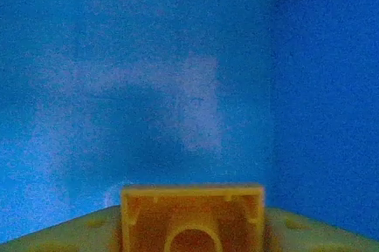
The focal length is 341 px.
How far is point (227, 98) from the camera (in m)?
0.147
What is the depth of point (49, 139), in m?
0.136
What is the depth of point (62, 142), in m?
0.136
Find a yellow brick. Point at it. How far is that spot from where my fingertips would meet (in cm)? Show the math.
Where the fingertips would meet: at (193, 224), depth ≈ 9.3 cm
Yellow brick: at (193, 209), depth ≈ 8.2 cm
Ahead = object depth - fingertip depth = 8.2 - 9.3 = -1.1 cm
Right of the fingertips ≈ 0.0 cm
Down from the fingertips ≈ -0.8 cm
Distance = sqrt(ahead^2 + right^2 + down^2) = sqrt((-1.1)^2 + 0.0^2 + (-0.8)^2) = 1.4 cm
